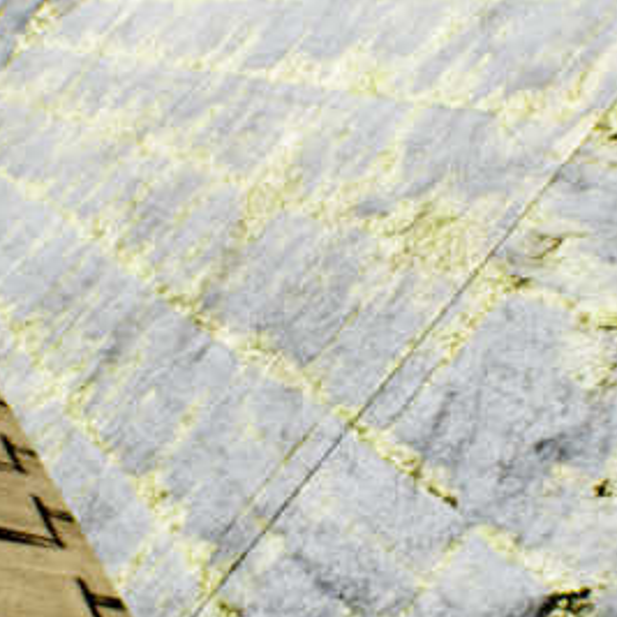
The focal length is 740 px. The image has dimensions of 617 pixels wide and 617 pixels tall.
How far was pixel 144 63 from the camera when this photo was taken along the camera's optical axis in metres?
3.27

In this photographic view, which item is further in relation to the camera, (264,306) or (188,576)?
(264,306)

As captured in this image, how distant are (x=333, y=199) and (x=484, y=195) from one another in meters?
0.42

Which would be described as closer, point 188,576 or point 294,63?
point 188,576

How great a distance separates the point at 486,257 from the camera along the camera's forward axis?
1383mm

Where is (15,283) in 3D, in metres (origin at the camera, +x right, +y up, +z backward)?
(-1.01, 0.08, -2.64)

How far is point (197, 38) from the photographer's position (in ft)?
10.1

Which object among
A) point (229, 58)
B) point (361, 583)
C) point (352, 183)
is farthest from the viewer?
point (229, 58)

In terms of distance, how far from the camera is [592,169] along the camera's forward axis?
53.9 inches

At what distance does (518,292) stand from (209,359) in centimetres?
73

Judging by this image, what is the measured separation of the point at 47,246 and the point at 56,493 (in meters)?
1.21

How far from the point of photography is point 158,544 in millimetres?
1419

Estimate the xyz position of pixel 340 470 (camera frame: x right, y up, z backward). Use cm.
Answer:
(6, -29, -128)

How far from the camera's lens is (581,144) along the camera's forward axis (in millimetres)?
1426

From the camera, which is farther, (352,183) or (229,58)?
(229,58)

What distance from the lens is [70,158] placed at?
3092 mm

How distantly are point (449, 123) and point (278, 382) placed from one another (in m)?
0.72

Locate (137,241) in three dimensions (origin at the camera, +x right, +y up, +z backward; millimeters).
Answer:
(-509, 192, -2277)

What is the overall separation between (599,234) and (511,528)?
1.78ft

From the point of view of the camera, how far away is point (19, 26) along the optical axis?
4.91 meters

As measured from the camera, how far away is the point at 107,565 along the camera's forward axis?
1.47 metres

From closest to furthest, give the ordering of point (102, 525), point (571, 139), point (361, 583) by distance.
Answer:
point (361, 583) → point (571, 139) → point (102, 525)

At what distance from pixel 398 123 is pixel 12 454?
4.03ft
